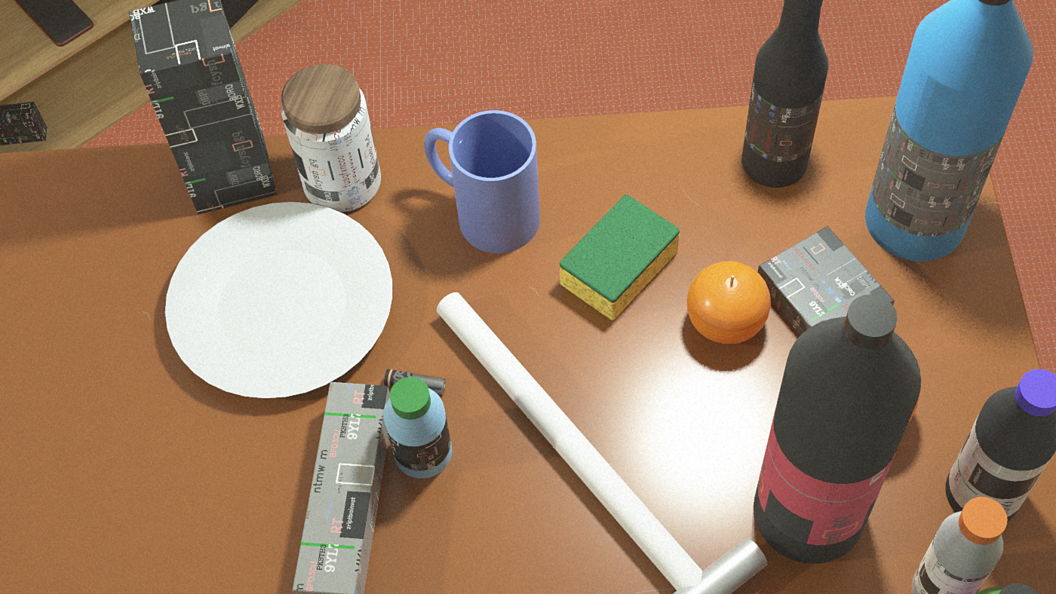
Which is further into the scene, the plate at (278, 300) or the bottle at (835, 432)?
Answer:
the plate
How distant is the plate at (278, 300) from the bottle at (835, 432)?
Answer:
roughly 54cm
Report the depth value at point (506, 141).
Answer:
roughly 128cm
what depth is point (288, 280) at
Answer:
roughly 130cm
